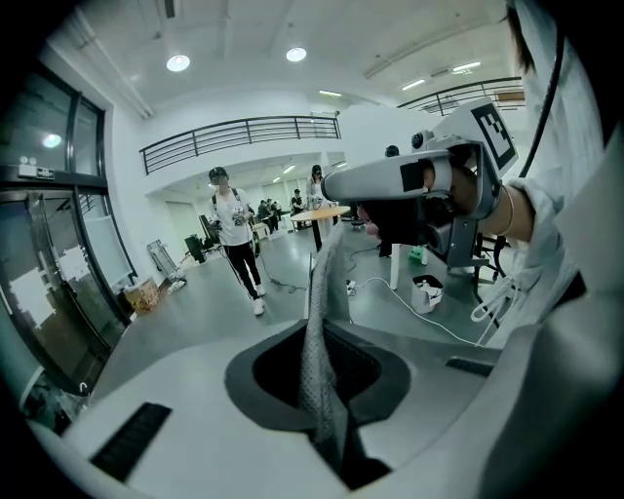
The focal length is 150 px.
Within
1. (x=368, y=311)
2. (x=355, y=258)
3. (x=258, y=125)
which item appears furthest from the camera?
(x=258, y=125)

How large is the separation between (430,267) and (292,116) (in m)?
5.487

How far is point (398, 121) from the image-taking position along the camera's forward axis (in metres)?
2.678

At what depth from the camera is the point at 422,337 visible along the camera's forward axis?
89.9cm

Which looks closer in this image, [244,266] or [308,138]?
[244,266]

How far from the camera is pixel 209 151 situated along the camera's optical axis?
3134 millimetres

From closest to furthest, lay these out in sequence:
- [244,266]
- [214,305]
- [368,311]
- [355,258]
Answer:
[368,311] < [244,266] < [214,305] < [355,258]

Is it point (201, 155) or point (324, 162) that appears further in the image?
point (324, 162)

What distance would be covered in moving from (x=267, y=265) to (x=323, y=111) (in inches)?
225.85

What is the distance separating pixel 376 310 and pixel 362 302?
181mm

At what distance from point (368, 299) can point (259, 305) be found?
122.0cm

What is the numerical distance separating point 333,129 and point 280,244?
4.619m

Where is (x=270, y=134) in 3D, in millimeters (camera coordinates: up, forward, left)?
(3481, 3730, 1262)

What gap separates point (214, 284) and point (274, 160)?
3.965 metres

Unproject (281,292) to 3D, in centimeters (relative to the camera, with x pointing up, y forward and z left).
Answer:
(-59.9, 189.2, 41.0)

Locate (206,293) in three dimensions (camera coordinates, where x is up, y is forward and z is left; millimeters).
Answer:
(-795, 2171, 1834)

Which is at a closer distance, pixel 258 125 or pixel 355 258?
pixel 355 258

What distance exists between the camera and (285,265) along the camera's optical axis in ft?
8.789

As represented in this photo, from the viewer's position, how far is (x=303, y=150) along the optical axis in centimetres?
423.5

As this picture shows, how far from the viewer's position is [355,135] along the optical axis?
13.169 feet

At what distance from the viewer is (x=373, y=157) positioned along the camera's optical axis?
150.25 inches

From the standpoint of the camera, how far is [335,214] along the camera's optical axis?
6.612 ft

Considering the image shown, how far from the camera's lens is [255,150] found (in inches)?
143.81
